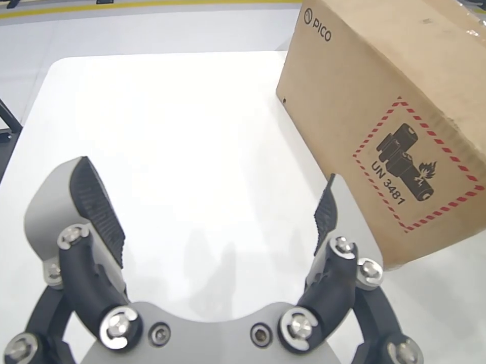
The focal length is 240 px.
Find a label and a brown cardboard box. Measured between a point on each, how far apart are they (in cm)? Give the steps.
Label: at (413, 170), depth ~ 20.1 cm
Brown cardboard box: at (402, 92), depth ~ 20.0 cm
Difference in the image plane ~ 6.8 cm
Depth difference = 20.1 - 20.0 = 0.1 cm
Total distance = sqrt(difference in the image plane**2 + depth difference**2) = sqrt(6.8**2 + 0.1**2) = 6.8 cm
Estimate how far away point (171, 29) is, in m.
1.74
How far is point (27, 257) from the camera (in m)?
0.25
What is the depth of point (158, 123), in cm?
37.1
